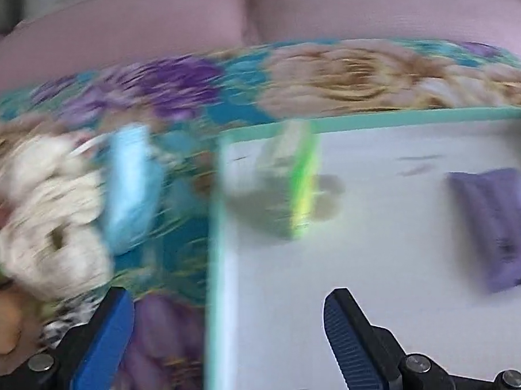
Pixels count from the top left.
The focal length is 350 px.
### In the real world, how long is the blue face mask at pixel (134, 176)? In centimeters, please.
9.1 centimeters.

